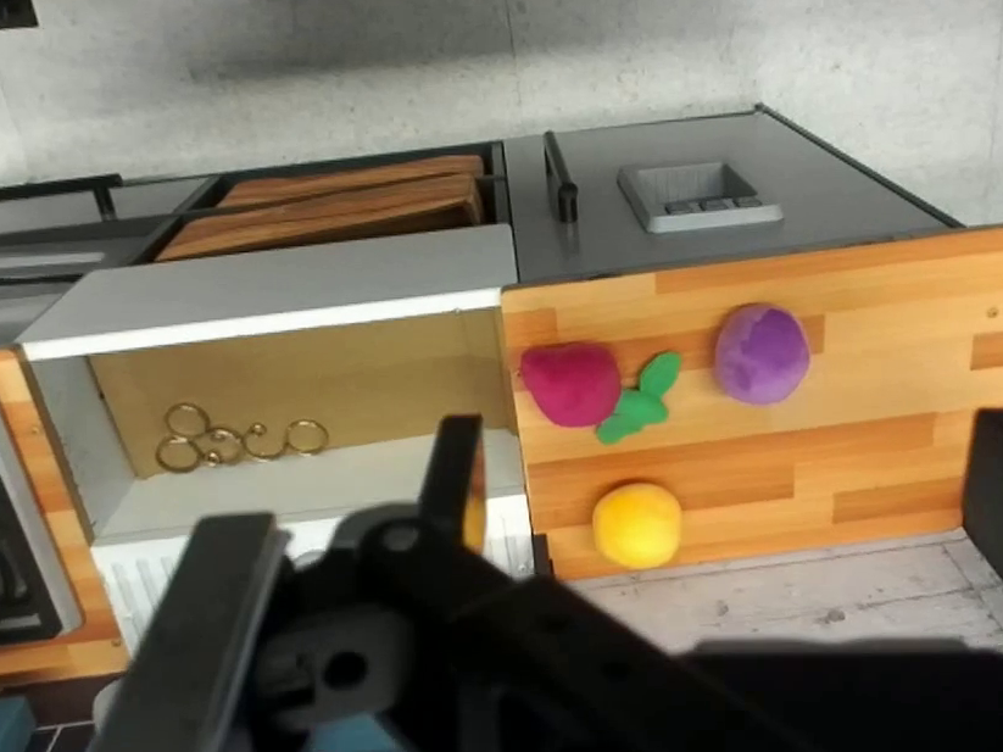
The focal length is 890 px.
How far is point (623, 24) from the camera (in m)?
1.089
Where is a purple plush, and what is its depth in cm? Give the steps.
Position in the image: (761, 345)
Edges: (762, 305), (762, 404)
Size in pixels = 404 − 305 = 99 px
Real size ≈ 6.8 cm
Distance from the camera = focal length × real size / size in pixels = 890 × 6.8 / 99 = 61.1 cm
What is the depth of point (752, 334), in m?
0.605
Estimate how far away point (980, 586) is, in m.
0.674
